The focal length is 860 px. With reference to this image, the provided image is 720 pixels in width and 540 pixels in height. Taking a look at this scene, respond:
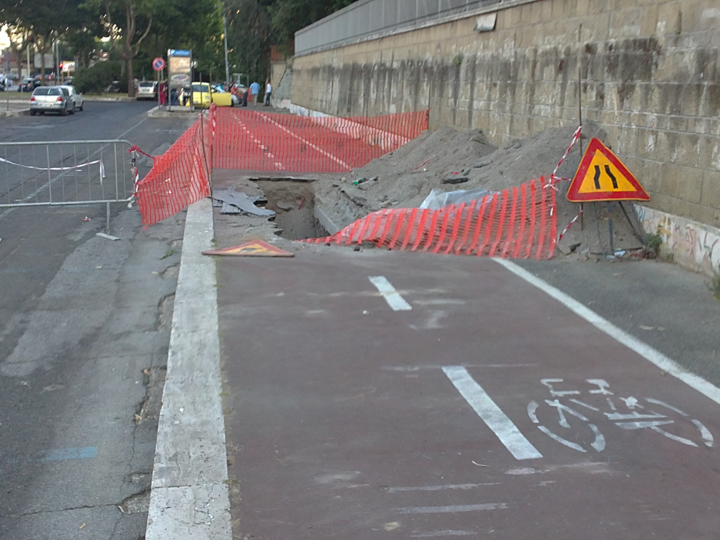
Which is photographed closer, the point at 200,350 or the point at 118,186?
the point at 200,350

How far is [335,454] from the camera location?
184 inches

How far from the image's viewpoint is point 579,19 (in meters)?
12.0

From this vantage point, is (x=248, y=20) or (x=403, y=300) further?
(x=248, y=20)

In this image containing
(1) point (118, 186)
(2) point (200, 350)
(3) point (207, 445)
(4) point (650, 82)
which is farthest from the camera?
(1) point (118, 186)

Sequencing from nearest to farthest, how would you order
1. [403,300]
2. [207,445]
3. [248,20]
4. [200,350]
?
[207,445] → [200,350] → [403,300] → [248,20]

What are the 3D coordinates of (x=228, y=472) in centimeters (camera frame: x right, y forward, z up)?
(-68, 444, -104)

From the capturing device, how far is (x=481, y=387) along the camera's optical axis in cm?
569

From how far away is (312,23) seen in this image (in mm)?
51635

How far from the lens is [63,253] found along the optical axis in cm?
1049

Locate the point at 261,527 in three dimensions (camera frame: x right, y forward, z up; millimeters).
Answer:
(-448, 3917, -1170)

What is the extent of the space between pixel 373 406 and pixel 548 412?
1086 millimetres

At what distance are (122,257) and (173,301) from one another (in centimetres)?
236

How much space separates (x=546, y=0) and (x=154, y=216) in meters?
6.91

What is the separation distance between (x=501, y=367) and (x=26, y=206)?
7.93m

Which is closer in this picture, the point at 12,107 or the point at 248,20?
the point at 12,107

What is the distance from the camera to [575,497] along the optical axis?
419 cm

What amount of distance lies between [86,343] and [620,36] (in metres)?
7.53

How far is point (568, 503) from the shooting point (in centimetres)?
412

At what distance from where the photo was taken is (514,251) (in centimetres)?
993

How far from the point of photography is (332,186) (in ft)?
55.8

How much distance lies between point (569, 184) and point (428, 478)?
666 centimetres

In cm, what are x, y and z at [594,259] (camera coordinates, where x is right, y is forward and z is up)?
(265, 961, 12)
